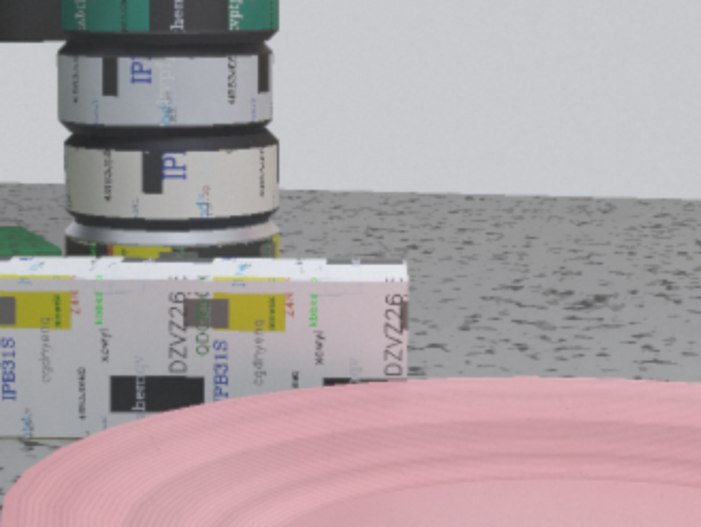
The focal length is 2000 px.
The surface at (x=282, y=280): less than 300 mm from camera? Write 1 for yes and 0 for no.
0
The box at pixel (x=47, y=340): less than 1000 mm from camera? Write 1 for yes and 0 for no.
1
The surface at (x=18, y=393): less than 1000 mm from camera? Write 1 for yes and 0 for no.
1
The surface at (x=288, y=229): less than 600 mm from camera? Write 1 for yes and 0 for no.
0
